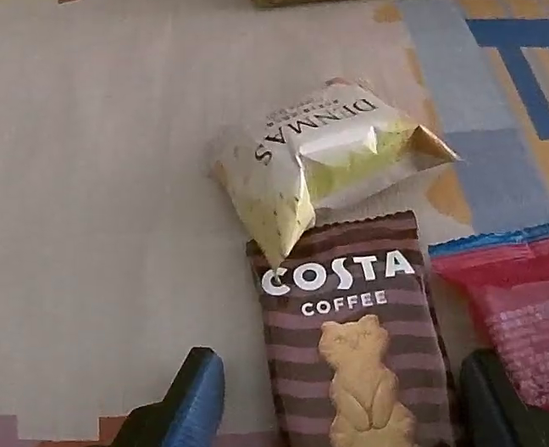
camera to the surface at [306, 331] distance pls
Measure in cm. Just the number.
12.1

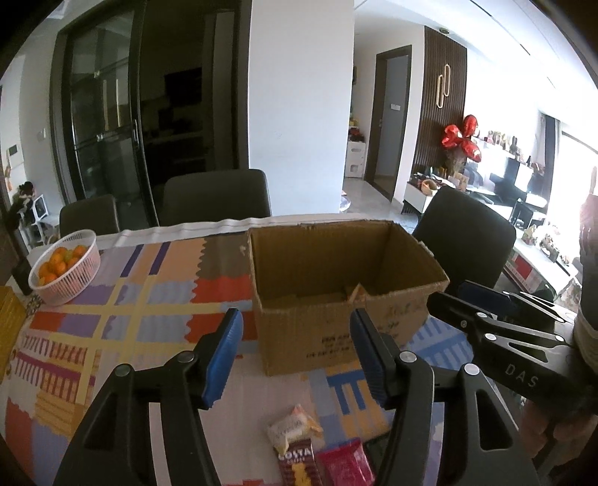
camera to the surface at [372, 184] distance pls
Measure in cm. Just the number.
331.3

